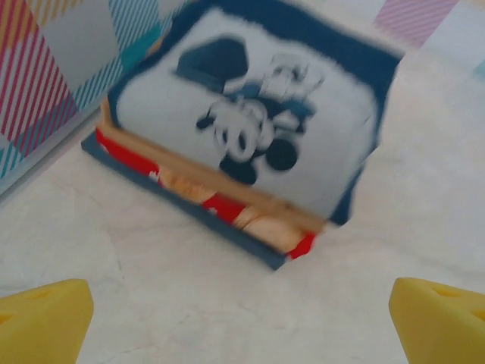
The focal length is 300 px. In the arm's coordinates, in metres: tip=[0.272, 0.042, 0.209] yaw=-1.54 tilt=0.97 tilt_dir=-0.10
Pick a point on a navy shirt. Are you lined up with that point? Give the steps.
Navy shirt: pixel (250, 124)
Spot straight below the gripper: (198, 328)
Gap right in the picture ≈ 0.022 m
Gap up in the picture ≈ 0.127 m
Picture right, in the arm's axes = (cos(yaw), sin(yaw)) = (cos(-1.54), sin(-1.54)) = (0.031, -1.000)
Picture up, in the arm's axes = (-sin(yaw), cos(yaw)) = (1.000, 0.031)
Move = gap right × picture right + gap up × picture up = 0.022 × (0.031, -1.000) + 0.127 × (1.000, 0.031) = (0.128, -0.018) m
Target = tip + move = (0.272, 0.042) + (0.128, -0.018) = (0.400, 0.024) m
Distance to move = √(0.128² + (-0.018)²) = 0.129 m
Lined up (within 0.02 m)? 0.129 ≥ 0.02, so no
